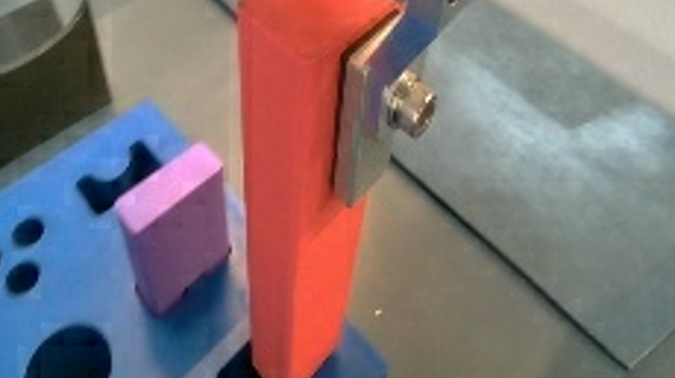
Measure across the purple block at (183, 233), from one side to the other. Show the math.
Real size ≈ 5.4 cm
Edges: (145, 179), (207, 268)
Size in the image = √((207 − 145)² + (268 − 179)²) = 108 px
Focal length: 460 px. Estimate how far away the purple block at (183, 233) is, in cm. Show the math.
Distance from the camera = focal length × real size ÷ size in the image = 460 × 5.4 ÷ 108 = 23.0 cm
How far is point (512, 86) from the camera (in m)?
0.34
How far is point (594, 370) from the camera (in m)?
0.29
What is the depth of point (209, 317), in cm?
25.0
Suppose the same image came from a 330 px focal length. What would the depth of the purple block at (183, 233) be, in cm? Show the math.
Distance from the camera = focal length × real size ÷ size in the image = 330 × 5.4 ÷ 108 = 16.5 cm
